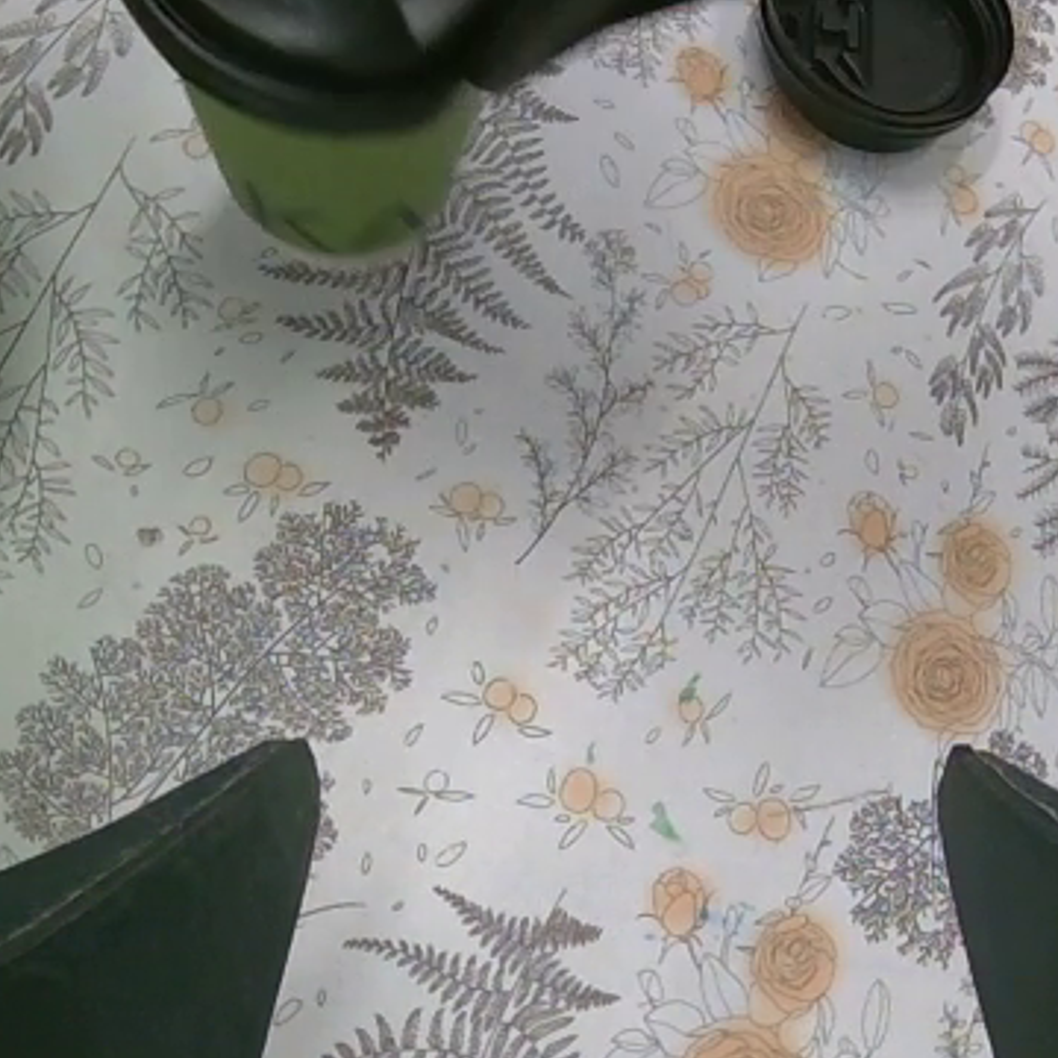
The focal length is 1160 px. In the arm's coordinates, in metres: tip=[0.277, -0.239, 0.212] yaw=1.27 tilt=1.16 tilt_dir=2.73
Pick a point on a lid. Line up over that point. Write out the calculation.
Lid: pixel (886, 36)
Going straight down, the gripper lands at: (469, 871)
Gap right in the picture ~ 0.134 m
Gap up in the picture ~ 0.297 m
Picture right, in the arm's axes = (cos(yaw), sin(yaw)) = (cos(1.27), sin(1.27)) = (0.296, 0.955)
Picture up, in the arm's axes = (-sin(yaw), cos(yaw)) = (-0.955, 0.296)
Move = gap right * picture right + gap up * picture up = 0.134 * (0.296, 0.955) + 0.297 * (-0.955, 0.296) = (-0.244, 0.216) m
New position = tip + move = (0.277, -0.239) + (-0.244, 0.216) = (0.033, -0.023) m
Length of the move = sqrt((-0.244)**2 + 0.216**2) = 0.326 m
Lined up to begin with (within 0.02 m)? 0.326 >= 0.02, so no
